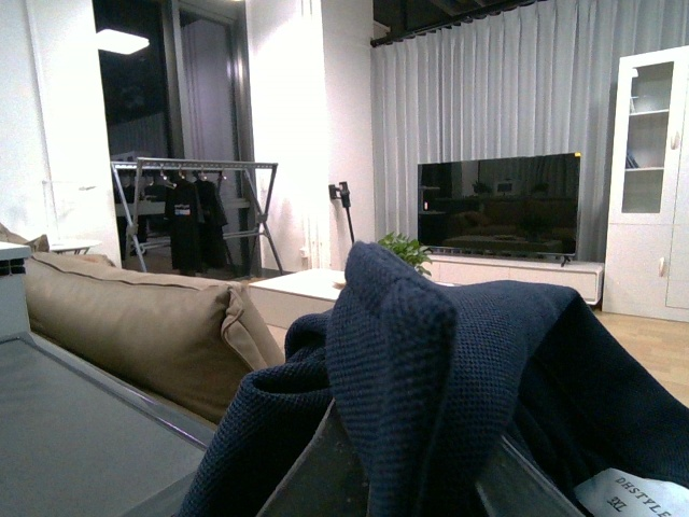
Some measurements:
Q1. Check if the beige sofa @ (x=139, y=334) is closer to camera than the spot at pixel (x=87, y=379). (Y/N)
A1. N.

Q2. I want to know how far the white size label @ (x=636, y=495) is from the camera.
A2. The camera is 120 mm from the white size label @ (x=636, y=495).

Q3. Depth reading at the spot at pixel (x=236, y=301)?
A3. Depth: 597 mm.

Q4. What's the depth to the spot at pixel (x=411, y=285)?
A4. Around 64 mm.

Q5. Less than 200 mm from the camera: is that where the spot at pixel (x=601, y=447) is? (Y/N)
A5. Y.

